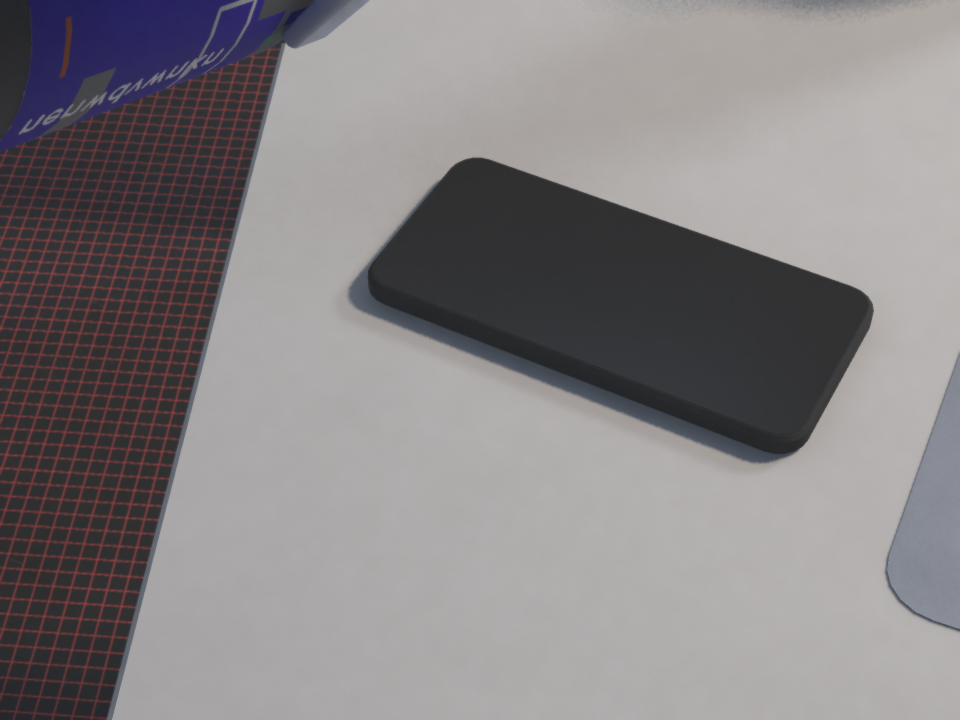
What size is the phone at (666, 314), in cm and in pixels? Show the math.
Actual size: about 15.3 cm
Opposite edges: (411, 215), (839, 381)
Size in the image = sqrt((839 - 411)^2 + (381 - 215)^2) = 459 px
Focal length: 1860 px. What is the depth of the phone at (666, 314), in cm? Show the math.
Distance from the camera = focal length * actual size / size in the image = 1860 * 15.3 / 459 = 62.0 cm
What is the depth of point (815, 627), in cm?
52.1
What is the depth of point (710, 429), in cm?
56.8
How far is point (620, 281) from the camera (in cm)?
60.3
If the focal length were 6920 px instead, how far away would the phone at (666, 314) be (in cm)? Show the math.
Distance from the camera = focal length * actual size / size in the image = 6920 * 15.3 / 459 = 230.7 cm
